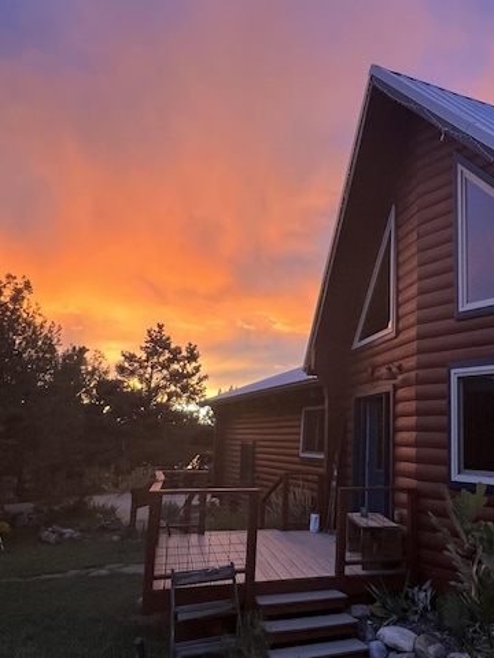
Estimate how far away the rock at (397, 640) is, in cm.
537.5
